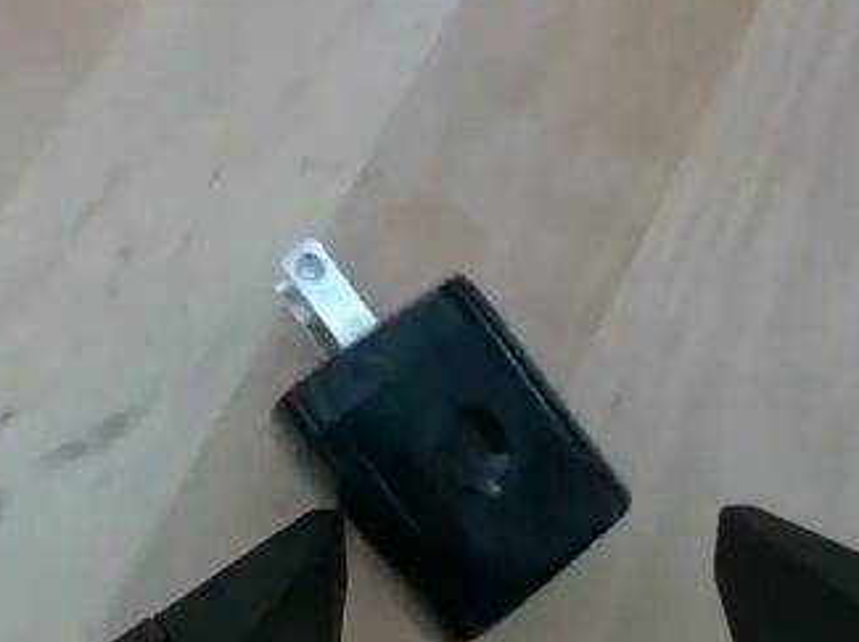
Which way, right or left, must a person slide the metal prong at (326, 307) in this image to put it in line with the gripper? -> right
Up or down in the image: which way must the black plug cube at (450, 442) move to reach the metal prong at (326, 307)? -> up
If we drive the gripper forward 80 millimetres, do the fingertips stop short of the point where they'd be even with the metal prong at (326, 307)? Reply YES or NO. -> NO
